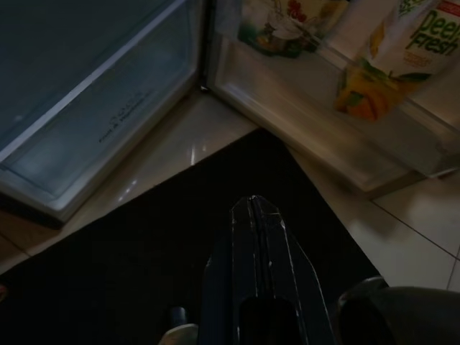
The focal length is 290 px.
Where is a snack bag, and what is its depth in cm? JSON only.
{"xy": [414, 42], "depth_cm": 29.7}
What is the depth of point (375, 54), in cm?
33.5
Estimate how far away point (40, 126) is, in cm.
40.9
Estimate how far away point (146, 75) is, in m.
0.58
